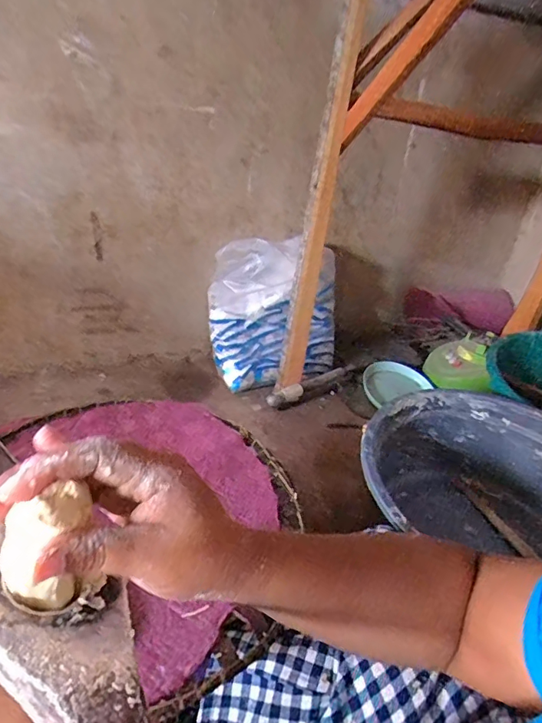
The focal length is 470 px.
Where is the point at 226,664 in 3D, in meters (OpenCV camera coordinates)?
(-0.038, 0.256, 0.397)

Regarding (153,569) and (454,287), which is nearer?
(153,569)

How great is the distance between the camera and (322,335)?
1.07 m

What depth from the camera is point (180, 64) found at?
79.0cm

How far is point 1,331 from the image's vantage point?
0.94m

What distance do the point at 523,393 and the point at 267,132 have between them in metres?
0.78

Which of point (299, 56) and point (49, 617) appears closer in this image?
point (49, 617)

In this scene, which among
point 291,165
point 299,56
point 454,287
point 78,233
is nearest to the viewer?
point 299,56

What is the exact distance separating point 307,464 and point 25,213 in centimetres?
70.7

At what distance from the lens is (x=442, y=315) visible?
1.19 metres

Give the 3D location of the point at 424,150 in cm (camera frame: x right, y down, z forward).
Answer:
(33.4, -46.0, 102.7)

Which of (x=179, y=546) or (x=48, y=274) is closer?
(x=179, y=546)

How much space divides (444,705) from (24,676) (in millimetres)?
377

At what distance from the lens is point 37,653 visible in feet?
0.62

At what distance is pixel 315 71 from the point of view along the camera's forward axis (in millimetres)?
831

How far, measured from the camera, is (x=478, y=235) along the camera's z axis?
1214mm

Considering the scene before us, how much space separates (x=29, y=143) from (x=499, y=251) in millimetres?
1139

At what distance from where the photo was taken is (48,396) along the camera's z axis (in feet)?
3.33

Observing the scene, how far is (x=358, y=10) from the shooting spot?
671 mm

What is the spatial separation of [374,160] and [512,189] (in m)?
0.32

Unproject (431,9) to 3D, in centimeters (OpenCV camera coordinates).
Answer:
(18.3, -40.2, 53.8)

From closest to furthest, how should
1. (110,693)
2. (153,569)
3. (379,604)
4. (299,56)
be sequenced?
(110,693)
(153,569)
(379,604)
(299,56)

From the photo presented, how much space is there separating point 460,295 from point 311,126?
0.78m
